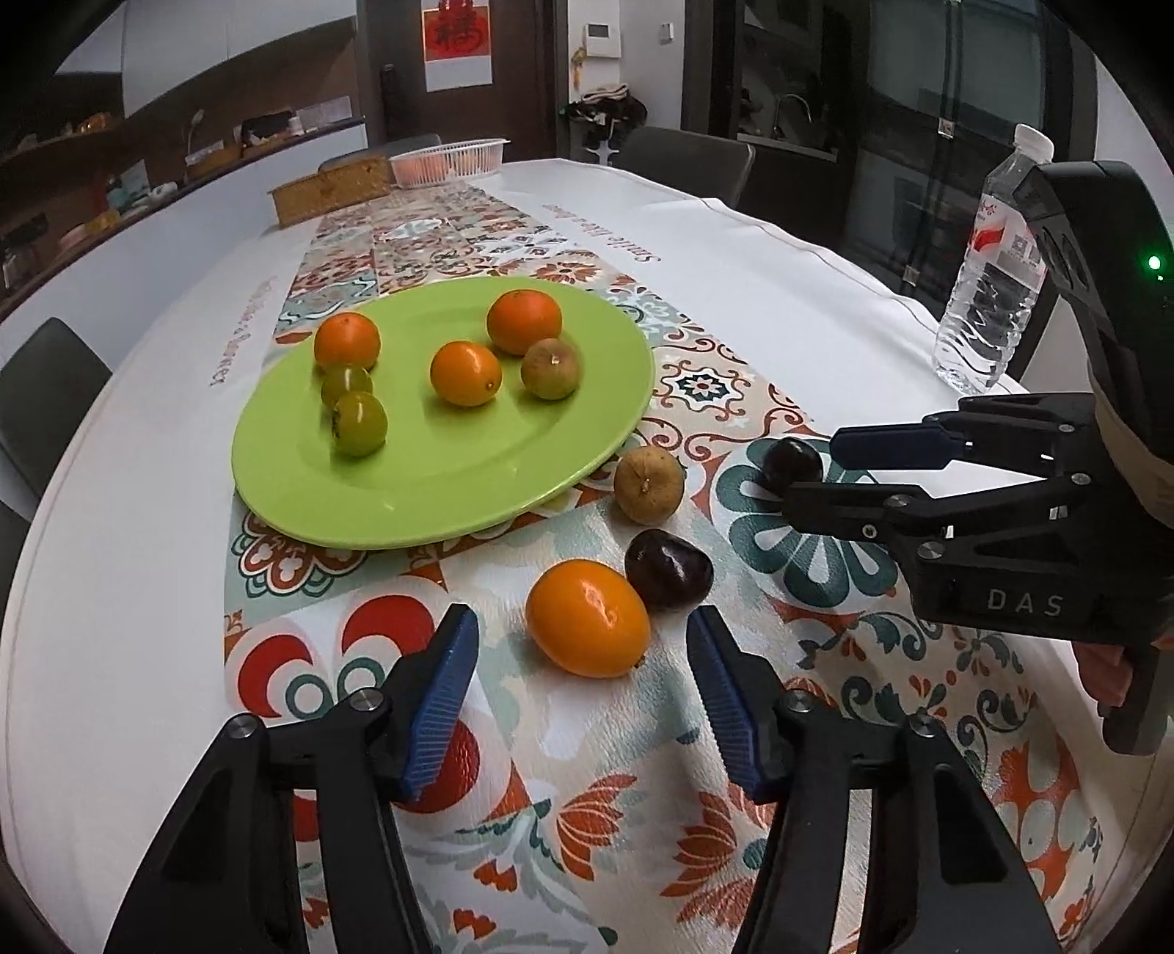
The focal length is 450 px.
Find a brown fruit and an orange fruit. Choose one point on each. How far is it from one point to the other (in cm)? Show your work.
Brown fruit: pixel (648, 475), depth: about 15.4 cm
Orange fruit: pixel (587, 618), depth: about 11.7 cm
Offset in the image plane: about 4.5 cm
Depth offset = 15.4 - 11.7 = 3.7 cm
Total distance = sqrt(offset in the image plane^2 + depth offset^2) = sqrt(4.5^2 + 3.7^2) = 5.8 cm
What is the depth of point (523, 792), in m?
0.107
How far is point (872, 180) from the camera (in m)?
0.900
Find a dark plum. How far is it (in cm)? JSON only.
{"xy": [666, 569], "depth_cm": 12.9}
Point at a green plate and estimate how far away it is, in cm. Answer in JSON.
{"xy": [308, 478], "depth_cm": 17.0}
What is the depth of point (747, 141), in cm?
149.2
